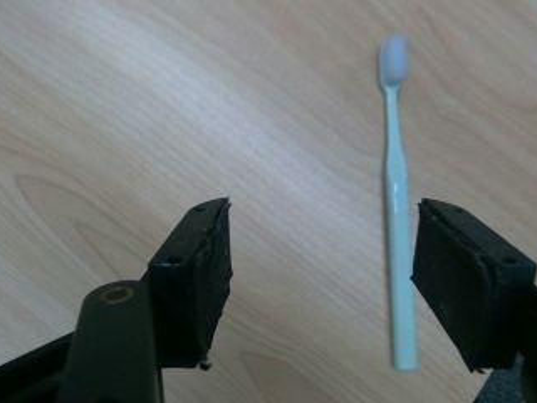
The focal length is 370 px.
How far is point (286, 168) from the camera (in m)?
0.204
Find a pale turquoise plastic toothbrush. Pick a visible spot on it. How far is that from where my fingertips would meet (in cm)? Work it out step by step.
Where the fingertips would meet: at (321, 229), depth: about 11.2 cm
Pale turquoise plastic toothbrush: at (396, 183), depth: about 20.7 cm
Ahead = object depth - fingertip depth = 20.7 - 11.2 = 9.5 cm
Right of the fingertips: about 5.0 cm
Down from the fingertips: about -1.9 cm
Distance = sqrt(ahead^2 + right^2 + down^2) = sqrt(9.5^2 + 5.0^2 + (-1.9)^2) = 10.9 cm
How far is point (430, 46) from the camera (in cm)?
22.4
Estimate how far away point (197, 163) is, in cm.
19.9
